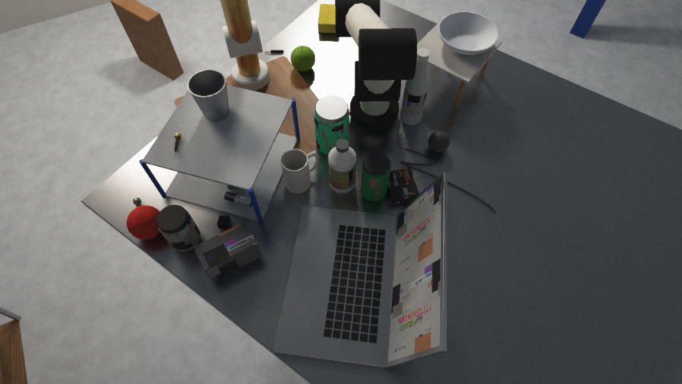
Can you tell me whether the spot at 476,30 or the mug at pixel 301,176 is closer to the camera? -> Going with the mug at pixel 301,176.
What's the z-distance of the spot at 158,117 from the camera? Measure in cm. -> It's about 247.7 cm away.
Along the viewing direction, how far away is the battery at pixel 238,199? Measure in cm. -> 108.0 cm from the camera.
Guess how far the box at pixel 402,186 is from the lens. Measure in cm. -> About 109.7 cm.
